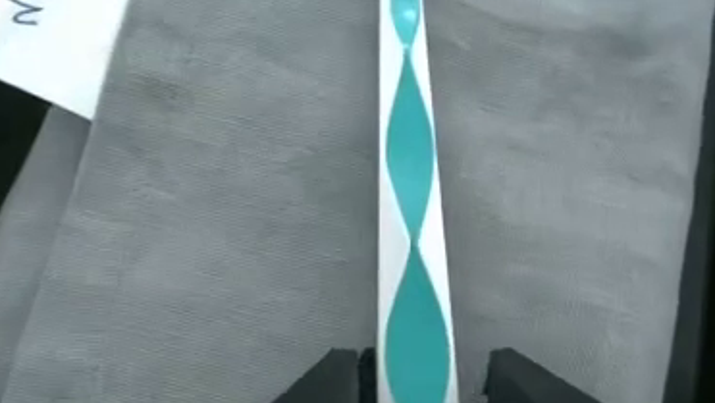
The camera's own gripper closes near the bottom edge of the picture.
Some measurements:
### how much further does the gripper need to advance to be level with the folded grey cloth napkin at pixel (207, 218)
around 1.6 cm

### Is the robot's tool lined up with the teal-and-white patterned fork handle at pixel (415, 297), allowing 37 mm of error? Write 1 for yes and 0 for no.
1

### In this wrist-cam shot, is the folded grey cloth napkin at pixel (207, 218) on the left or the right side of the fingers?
left

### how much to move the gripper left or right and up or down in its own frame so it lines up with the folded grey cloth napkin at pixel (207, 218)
4.2 cm to the left and 2.5 cm up

